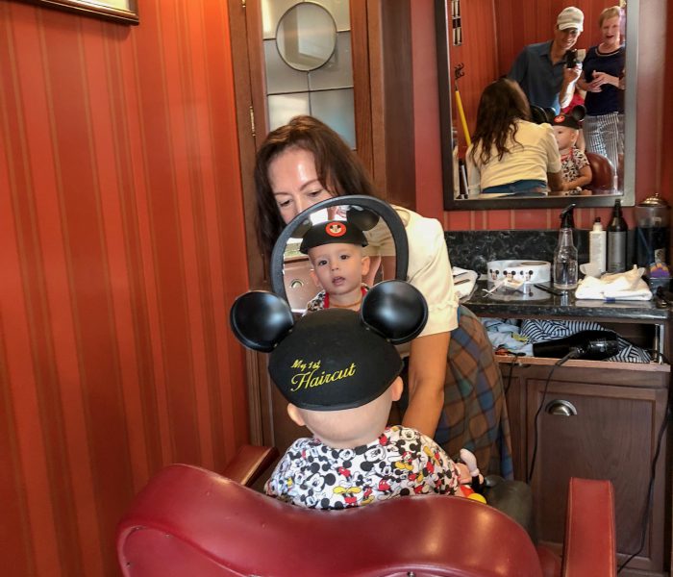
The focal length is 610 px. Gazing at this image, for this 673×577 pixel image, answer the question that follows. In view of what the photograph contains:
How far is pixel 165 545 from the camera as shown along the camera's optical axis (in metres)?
0.56

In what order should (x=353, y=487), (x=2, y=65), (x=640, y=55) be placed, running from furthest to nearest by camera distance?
(x=640, y=55)
(x=2, y=65)
(x=353, y=487)

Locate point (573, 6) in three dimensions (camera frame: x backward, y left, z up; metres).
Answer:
(-2.14, -0.83, 0.98)

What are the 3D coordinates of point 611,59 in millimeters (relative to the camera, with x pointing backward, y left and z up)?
(-2105, -944, 786)

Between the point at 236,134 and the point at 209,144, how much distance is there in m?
0.17

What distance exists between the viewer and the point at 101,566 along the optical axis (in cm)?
160

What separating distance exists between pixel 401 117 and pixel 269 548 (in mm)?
1959

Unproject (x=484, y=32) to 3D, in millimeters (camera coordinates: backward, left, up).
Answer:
(-2297, -552, 958)

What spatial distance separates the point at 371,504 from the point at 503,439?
2.99 ft

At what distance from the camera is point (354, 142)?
2.10 metres

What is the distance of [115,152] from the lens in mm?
1639

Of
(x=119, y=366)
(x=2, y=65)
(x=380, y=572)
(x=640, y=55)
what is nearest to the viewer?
(x=380, y=572)

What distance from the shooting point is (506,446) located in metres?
1.40

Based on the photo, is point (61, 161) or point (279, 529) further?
point (61, 161)

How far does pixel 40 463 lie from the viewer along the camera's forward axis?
4.65 feet

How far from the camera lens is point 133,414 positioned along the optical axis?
1723 millimetres

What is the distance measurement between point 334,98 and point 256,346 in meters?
1.55

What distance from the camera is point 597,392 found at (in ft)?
6.16

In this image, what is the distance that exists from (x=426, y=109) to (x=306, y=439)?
1.86 m

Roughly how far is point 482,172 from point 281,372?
187cm

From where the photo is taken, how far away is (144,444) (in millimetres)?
1772

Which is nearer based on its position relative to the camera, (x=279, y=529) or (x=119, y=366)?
(x=279, y=529)

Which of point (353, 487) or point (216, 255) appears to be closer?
point (353, 487)
